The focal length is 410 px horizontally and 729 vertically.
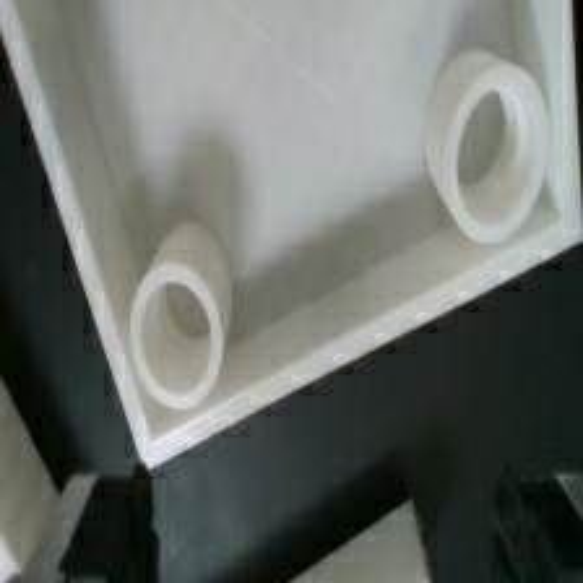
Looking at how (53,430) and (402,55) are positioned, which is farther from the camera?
(53,430)

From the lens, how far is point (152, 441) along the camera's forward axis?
15.2 cm

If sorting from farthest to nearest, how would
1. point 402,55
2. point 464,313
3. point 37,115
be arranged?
point 464,313, point 402,55, point 37,115

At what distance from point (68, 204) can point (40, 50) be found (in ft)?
0.10

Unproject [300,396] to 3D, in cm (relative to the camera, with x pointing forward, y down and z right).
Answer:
(18.4, 2.8, 0.2)

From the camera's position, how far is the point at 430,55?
15.2cm

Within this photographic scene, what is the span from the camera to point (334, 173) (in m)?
0.16

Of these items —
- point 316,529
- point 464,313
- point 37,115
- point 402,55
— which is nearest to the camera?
point 37,115

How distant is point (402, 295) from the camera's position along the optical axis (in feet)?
0.48

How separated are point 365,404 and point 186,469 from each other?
8.5 cm

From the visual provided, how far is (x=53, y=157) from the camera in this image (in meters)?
0.13

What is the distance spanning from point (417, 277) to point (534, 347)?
0.223 feet

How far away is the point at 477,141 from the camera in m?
0.16

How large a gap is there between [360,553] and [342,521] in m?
0.01

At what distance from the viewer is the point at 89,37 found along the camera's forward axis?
5.88 inches

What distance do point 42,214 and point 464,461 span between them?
0.19 m

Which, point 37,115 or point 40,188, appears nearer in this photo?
point 37,115

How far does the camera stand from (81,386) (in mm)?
182

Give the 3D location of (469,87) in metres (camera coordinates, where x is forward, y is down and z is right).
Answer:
(0.131, -0.036, 0.055)

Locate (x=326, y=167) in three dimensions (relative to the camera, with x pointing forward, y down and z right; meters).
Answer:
(0.160, -0.026, 0.012)

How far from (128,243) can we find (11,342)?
0.06 m

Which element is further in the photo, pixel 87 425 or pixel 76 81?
pixel 87 425

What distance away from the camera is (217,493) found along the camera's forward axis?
19.5 centimetres
